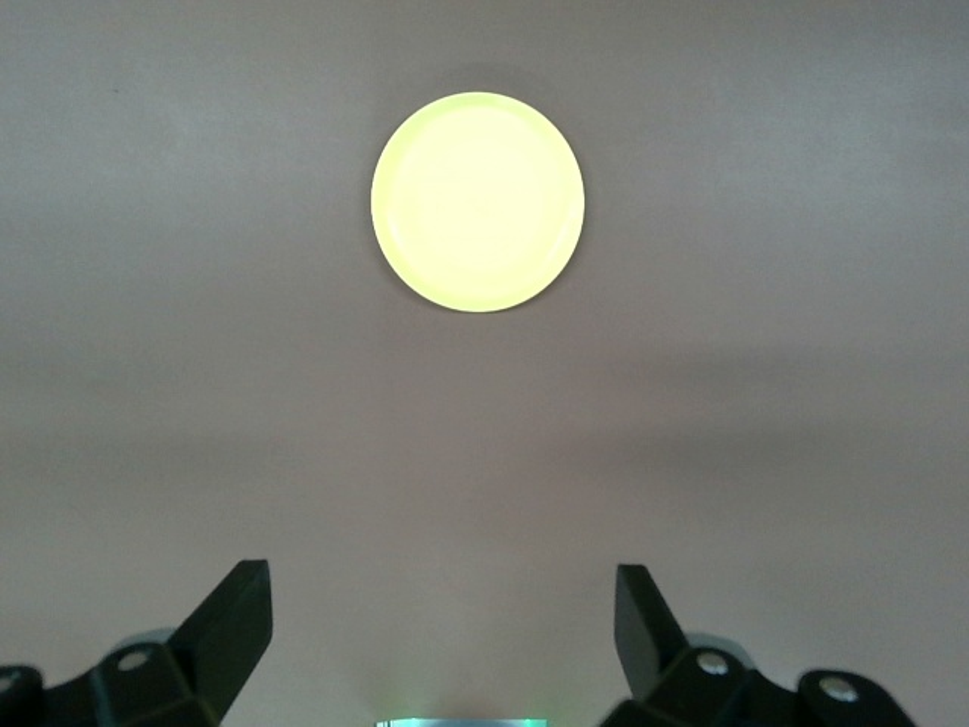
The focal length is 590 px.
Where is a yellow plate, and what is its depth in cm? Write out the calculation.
Position in the image: (476, 193)
Opposite edges: (477, 93), (477, 311)
Span in pixels = 311 - 93 = 218 px
True span ≈ 18.4 cm
Distance = focal length · true span / span in pixels = 590 · 18.4 / 218 = 49.8 cm
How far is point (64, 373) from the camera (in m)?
0.548
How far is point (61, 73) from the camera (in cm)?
49.1
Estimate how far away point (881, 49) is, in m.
0.498
